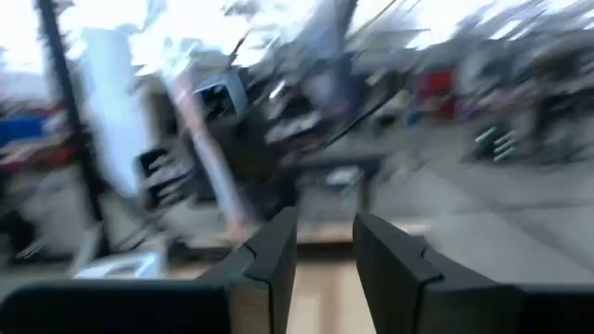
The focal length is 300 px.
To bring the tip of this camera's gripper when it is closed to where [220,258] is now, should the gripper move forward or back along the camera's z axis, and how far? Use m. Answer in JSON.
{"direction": "forward", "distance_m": 0.576}

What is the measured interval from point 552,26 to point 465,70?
1062mm

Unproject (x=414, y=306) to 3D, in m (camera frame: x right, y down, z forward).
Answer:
(0.024, 0.029, 0.062)

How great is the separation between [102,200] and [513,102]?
4.913 metres

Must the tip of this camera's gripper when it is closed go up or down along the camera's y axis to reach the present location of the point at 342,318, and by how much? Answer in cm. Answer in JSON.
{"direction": "down", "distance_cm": 22.4}

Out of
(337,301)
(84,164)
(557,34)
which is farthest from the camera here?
(557,34)

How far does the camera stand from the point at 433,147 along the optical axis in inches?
180.22

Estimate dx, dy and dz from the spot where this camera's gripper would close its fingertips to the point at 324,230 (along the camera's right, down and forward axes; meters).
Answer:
(0.061, 0.147, 0.686)

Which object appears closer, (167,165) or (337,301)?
(167,165)

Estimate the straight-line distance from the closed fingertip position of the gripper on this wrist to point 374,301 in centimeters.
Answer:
3.4

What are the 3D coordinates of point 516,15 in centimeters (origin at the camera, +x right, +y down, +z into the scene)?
(291.0, -202.4, 396.1)

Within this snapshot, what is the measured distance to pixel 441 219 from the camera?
2.764m

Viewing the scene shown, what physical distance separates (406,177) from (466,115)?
1350 millimetres

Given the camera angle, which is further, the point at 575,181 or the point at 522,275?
the point at 575,181

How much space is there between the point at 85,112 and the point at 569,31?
205.57 inches

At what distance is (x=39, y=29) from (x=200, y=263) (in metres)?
0.559

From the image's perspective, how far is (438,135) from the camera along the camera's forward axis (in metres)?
4.568

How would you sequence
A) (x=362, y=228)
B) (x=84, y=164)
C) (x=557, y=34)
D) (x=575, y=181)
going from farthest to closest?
1. (x=557, y=34)
2. (x=575, y=181)
3. (x=84, y=164)
4. (x=362, y=228)

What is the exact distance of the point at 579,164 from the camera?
3.881 meters

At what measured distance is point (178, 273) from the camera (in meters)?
0.660

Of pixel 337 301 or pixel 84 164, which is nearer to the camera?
pixel 337 301

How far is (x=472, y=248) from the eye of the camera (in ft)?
7.362

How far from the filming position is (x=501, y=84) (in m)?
4.133

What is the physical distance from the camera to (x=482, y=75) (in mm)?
4223

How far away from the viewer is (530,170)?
388.8cm

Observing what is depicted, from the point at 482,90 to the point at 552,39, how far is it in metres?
0.952

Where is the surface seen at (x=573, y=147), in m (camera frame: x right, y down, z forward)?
(3.573, -0.257, 3.867)
